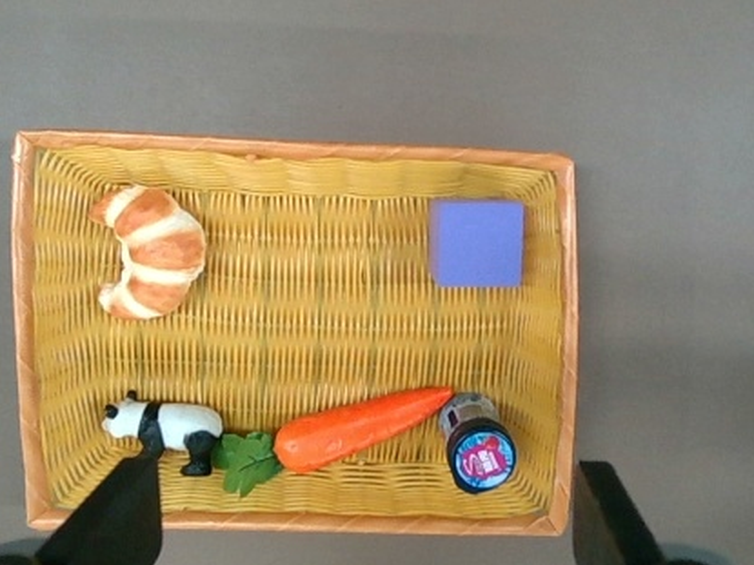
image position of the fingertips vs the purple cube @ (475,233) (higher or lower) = lower
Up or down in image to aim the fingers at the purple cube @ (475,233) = up
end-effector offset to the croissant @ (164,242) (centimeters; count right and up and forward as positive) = -16.6, 2.8, 34.2
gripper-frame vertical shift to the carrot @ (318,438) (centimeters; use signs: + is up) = -12.3
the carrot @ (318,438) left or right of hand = left
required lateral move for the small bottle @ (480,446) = right
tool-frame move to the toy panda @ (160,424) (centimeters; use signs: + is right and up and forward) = -17.9, -11.1, 35.7
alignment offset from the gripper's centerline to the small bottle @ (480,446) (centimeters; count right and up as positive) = 5.8, -11.2
